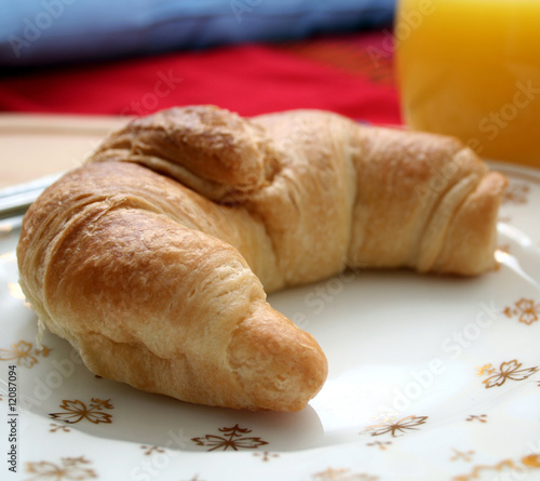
The golden baked croissant located at (238, 240) is how far from the camera? Roughly is fine. Say it as you would aloud. Twenty-six centimetres.
How much distance separates the camera from the spot at pixel (120, 349)? Roughly is fine. Say it as you would aloud. Twenty-three centimetres.
Now find how far the spot at pixel (120, 349) is from the golden baked croissant located at (238, 240). Roughly is fine. Say it as you would aloud. Five centimetres.
What margin of depth does the spot at pixel (393, 172) have over the spot at pixel (340, 365)? Roughly is fine. Say it as you would aloud. Four centimetres.
